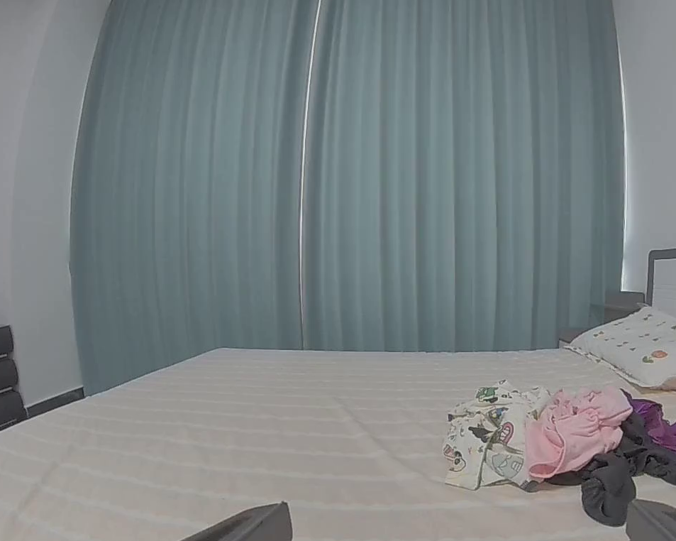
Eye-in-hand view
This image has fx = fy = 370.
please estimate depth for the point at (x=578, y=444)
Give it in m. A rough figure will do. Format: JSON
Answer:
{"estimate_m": 0.42}
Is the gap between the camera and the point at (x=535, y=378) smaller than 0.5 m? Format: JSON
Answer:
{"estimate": false}
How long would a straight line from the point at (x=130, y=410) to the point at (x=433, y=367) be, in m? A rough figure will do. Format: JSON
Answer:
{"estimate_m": 0.92}
